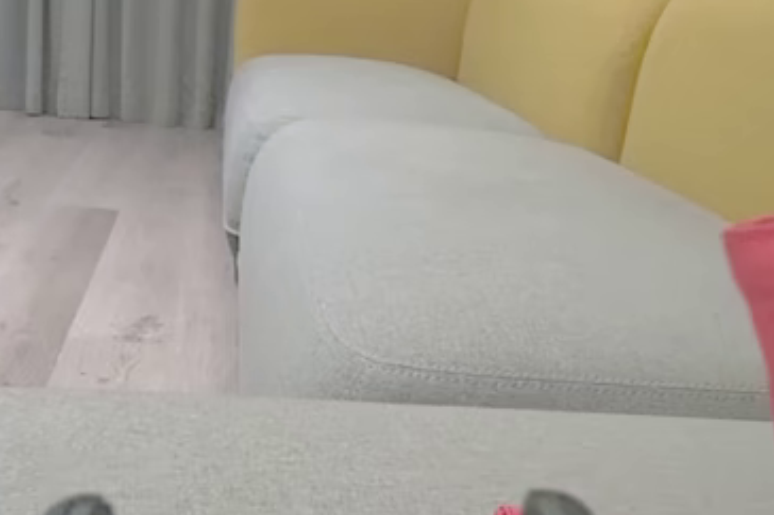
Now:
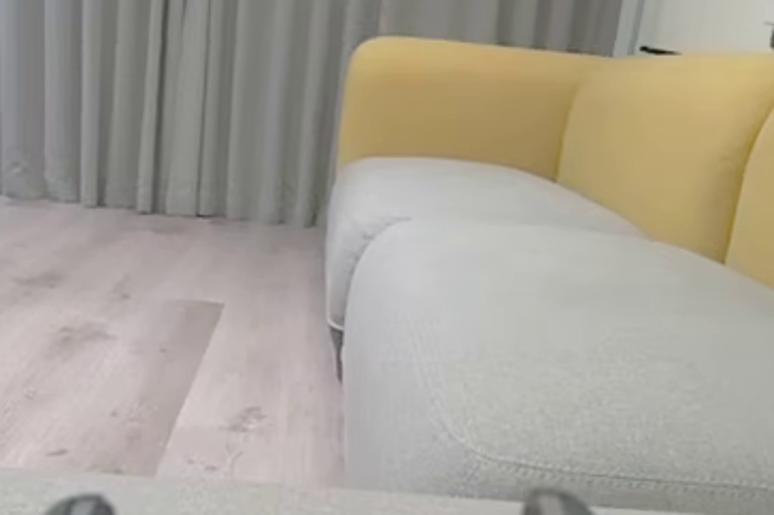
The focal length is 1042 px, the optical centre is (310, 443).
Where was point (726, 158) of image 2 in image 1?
[622, 55]
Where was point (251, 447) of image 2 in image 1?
[147, 357]
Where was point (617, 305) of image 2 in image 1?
[508, 203]
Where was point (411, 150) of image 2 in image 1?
[307, 47]
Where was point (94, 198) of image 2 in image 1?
out of view
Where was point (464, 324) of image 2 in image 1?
[353, 224]
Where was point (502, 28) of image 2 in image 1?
out of view
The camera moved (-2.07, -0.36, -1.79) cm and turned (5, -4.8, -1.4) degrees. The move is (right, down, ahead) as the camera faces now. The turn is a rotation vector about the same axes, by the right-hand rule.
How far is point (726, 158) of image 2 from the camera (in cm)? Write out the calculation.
Same point in image 1: (622, 55)
Lens distortion: small
With the camera's turn undone = (622, 55) rotated by (-5, 4.8, 1.4) degrees = (718, 155)
Parallax in x = 718 - 726 = -8 px, too small to triangulate
Depth ≈ 172.0 cm
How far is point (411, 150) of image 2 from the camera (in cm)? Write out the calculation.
Same point in image 1: (307, 47)
Lens distortion: small
With the camera's turn undone = (307, 47) rotated by (-5, 4.8, 1.4) degrees = (402, 148)
Parallax in x = 402 - 411 = -9 px, too small to triangulate
Depth ≈ 285.5 cm
